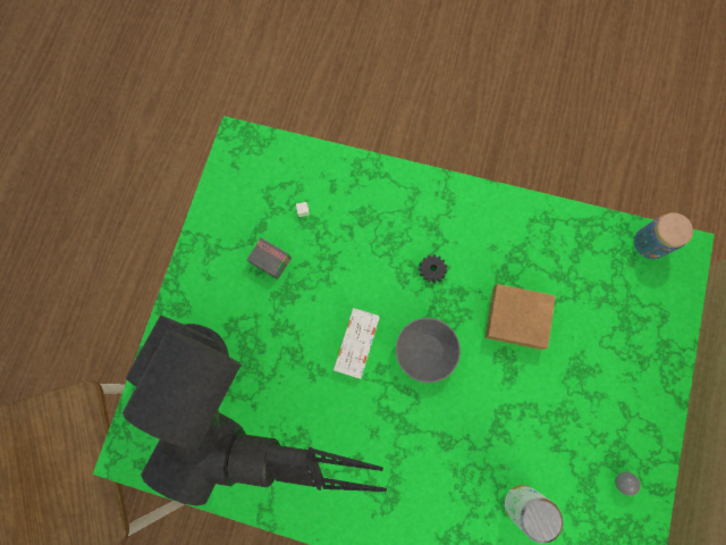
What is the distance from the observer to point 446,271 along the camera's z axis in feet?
3.356

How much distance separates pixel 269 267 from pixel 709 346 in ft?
3.070

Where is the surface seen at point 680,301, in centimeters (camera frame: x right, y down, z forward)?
(60.1, 5.5, 100.6)

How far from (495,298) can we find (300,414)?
423mm

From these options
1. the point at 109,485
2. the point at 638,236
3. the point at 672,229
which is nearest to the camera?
the point at 672,229

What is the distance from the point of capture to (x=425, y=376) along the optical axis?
97.8 centimetres

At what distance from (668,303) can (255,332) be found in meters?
0.790

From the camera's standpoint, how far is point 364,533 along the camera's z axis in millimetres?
943

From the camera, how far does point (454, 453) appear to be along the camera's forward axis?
965 millimetres

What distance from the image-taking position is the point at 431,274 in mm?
1023

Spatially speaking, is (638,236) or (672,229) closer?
(672,229)

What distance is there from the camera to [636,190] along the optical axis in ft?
6.415

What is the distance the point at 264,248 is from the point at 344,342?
239mm

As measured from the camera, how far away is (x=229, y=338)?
103.0 cm

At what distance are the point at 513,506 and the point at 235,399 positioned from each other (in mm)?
527

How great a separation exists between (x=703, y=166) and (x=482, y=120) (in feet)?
2.711

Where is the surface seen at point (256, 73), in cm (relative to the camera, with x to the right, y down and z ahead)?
(-42.6, -80.0, 213.3)

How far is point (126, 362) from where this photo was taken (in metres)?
1.903

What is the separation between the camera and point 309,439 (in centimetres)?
98.2

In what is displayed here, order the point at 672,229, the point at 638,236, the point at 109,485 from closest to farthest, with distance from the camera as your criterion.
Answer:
1. the point at 672,229
2. the point at 638,236
3. the point at 109,485

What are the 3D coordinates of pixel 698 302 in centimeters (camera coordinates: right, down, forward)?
(63.4, 5.7, 100.4)
